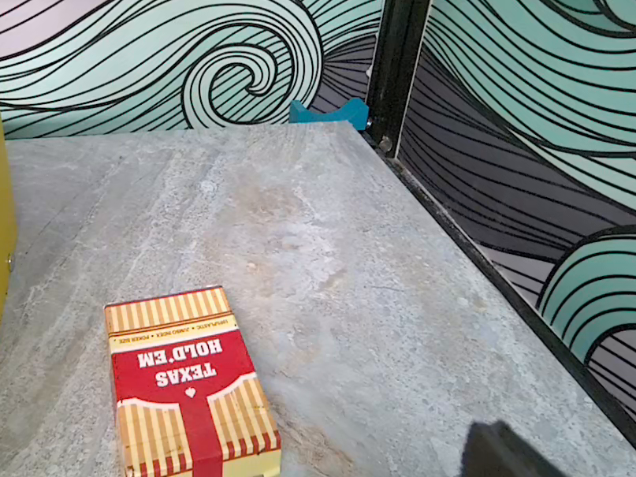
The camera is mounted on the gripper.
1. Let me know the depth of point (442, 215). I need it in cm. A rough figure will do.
It's roughly 50 centimetres from the lens.
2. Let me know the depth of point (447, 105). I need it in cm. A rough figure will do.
It's roughly 49 centimetres from the lens.
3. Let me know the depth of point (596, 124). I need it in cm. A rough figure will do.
It's roughly 37 centimetres from the lens.
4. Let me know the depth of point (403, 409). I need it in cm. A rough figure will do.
It's roughly 29 centimetres from the lens.
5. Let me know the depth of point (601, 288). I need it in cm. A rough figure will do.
It's roughly 38 centimetres from the lens.
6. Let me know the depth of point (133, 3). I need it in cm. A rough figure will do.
It's roughly 44 centimetres from the lens.
